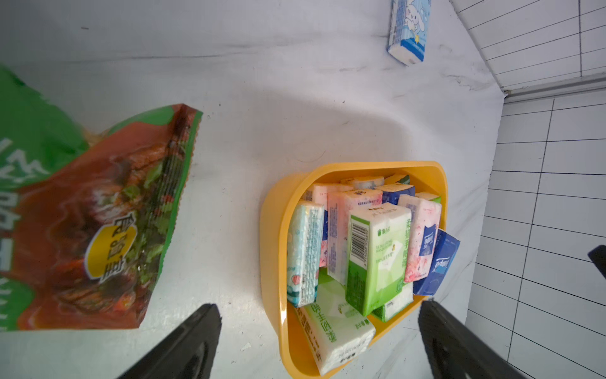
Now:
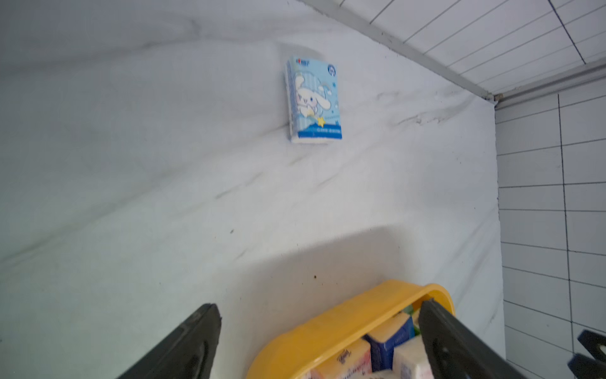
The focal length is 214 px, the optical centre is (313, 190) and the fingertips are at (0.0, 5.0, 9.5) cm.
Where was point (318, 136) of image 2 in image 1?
[411, 50]
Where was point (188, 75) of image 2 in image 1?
out of view
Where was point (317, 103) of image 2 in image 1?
[418, 23]
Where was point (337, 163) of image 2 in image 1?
[407, 86]
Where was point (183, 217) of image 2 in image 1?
[320, 73]
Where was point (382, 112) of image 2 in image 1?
[440, 61]
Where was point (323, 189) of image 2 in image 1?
[397, 100]
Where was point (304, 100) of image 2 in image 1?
[411, 16]
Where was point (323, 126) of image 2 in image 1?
[417, 43]
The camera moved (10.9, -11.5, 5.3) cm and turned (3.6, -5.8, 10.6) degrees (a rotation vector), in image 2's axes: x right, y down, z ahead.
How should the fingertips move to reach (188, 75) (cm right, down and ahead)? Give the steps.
Same point in image 1: out of view, so can't triangulate
Depth ≈ 16.8 cm
Right of the camera ≈ -9.9 cm
Down from the camera ≈ -8.5 cm
Offset = (right, down, depth) − fingertips = (-9.9, -8.5, 16.8) − (0.0, 5.0, 9.5) = (-9.9, -13.5, 7.3) cm
Is that point where the fingertips would close? no
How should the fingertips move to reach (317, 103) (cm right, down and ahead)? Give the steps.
Same point in image 1: (418, 23)
Lens distortion: small
Corrected for the turn = (418, 23) rotated by (-3.6, 5.8, -10.6) degrees = (408, 18)
Shift in x = 408 − 317 = 91 px
Pixels from centre = 408 − 313 = 95 px
Depth = (focal length × move right − pixels from centre × move ahead) / shift = (214 × 10.9 − 95 × 5.3) / 91 = (2332.6 − 503.5) / 91 = 1829.1 / 91 = 20.1 cm
Right of the camera ≈ 0.4 cm
Down from the camera ≈ -7.7 cm
Offset = (right, down, depth) − fingertips = (0.4, -7.7, 20.1) − (0.0, 5.0, 9.5) = (0.4, -12.7, 10.6) cm
Is that point where the fingertips would close? no
